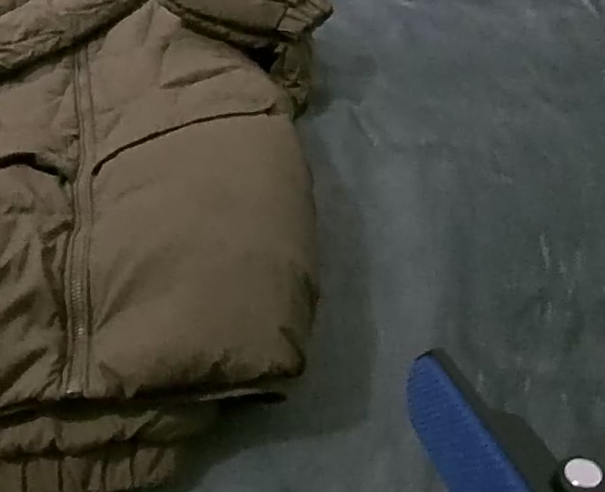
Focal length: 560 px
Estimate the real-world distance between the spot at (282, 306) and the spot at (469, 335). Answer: Looks like 0.175 m.
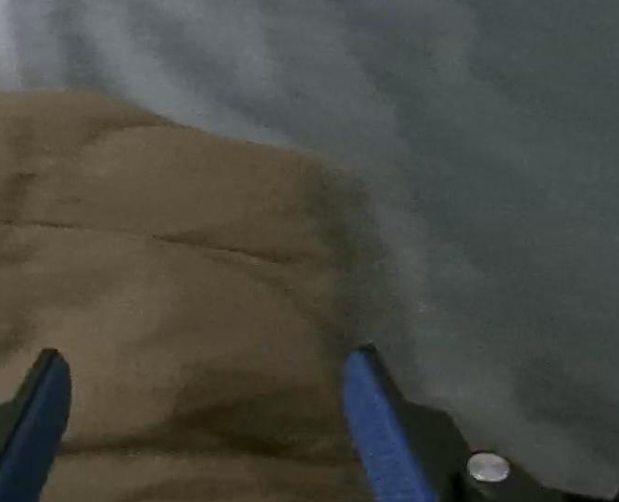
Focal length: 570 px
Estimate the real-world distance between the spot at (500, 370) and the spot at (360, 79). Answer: Looks like 0.162 m.
